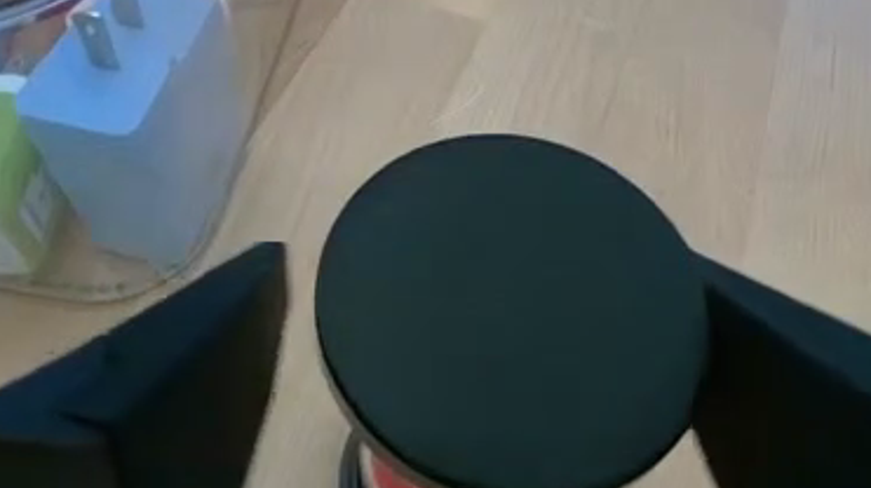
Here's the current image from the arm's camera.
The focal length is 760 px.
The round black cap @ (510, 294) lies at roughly 3.4 in from the camera.
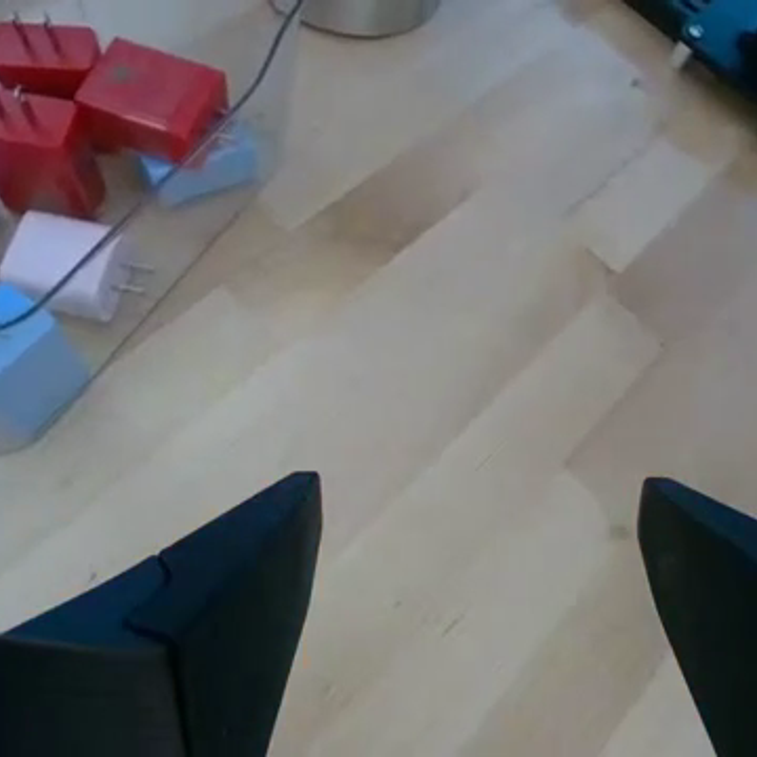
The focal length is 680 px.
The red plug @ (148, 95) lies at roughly 12.4 in from the camera.
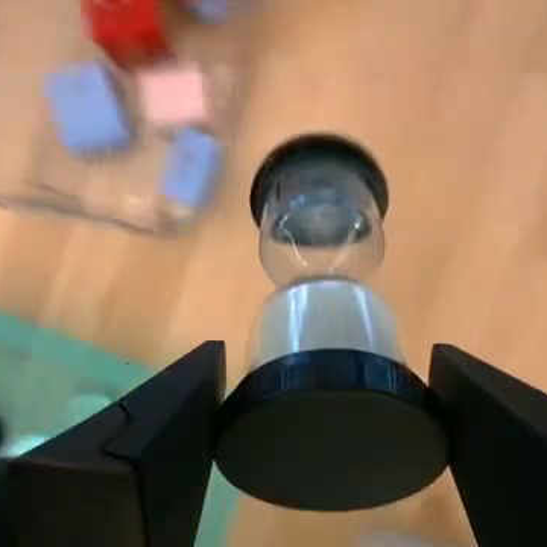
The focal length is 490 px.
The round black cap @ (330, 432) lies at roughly 3.4 in from the camera.
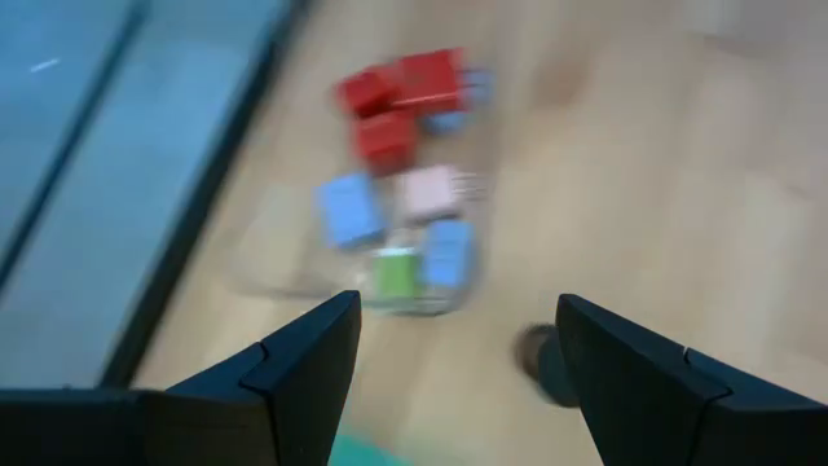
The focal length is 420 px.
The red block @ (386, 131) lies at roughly 12.9 in from the camera.
